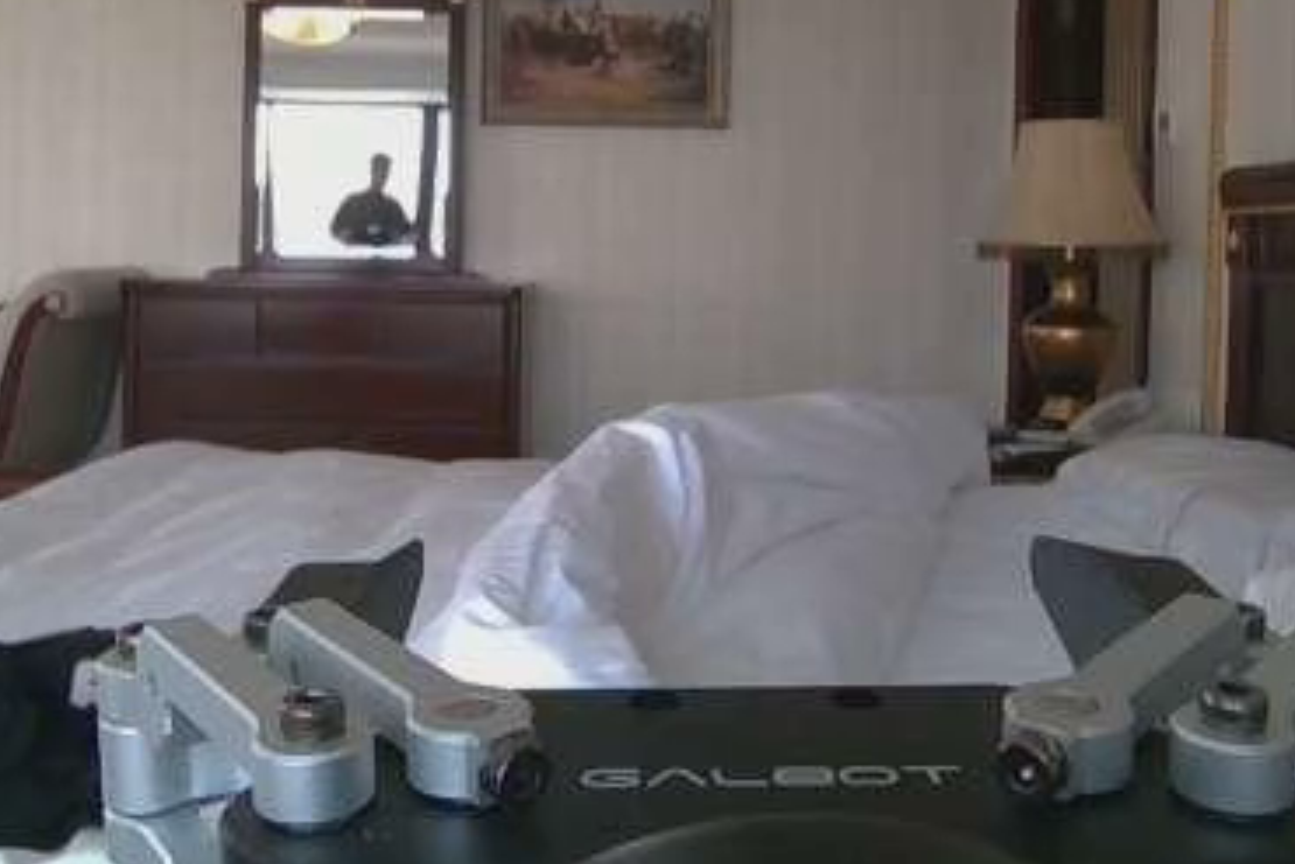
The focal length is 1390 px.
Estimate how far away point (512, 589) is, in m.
0.899
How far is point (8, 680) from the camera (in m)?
1.086
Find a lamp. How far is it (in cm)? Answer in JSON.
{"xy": [1072, 201], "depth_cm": 310.9}
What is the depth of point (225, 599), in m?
1.487
